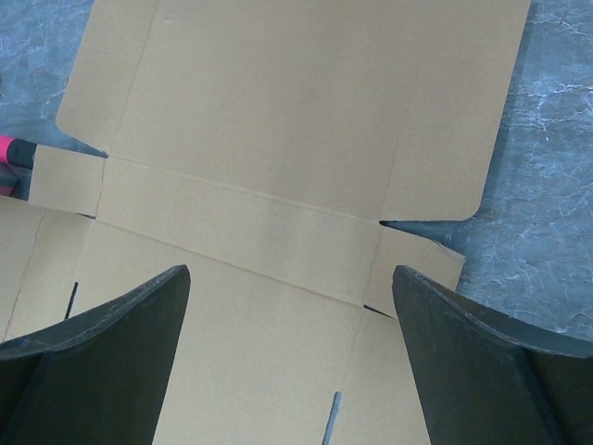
[INFO] the point at x=348, y=260 z distance from camera: 255 mm
[INFO] the point at x=203, y=316 distance from the point at x=403, y=152: 196 mm
[INFO] camera proximity the point at x=37, y=358 vs the point at x=301, y=311: the point at x=37, y=358
[INFO] measured distance the point at x=232, y=187 to the point at x=301, y=311: 112 mm
[INFO] farthest of the point at x=509, y=406 and the point at x=203, y=316: the point at x=203, y=316
